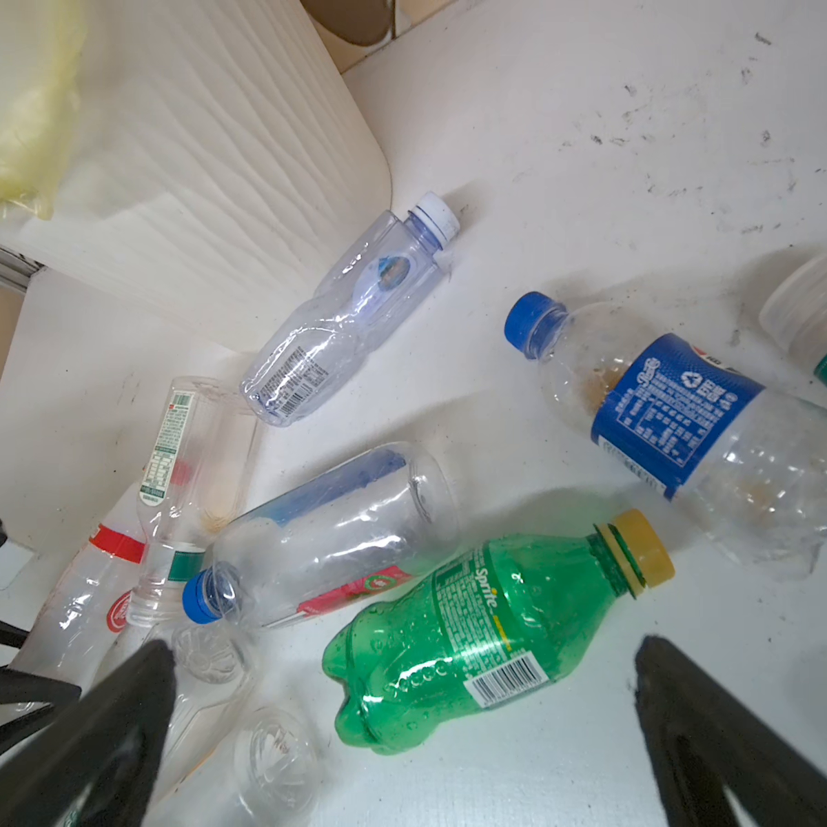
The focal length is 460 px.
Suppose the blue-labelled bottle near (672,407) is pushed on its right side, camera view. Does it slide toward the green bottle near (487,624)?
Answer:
Yes
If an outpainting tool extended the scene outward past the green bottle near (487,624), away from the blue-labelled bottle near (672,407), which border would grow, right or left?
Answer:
Left
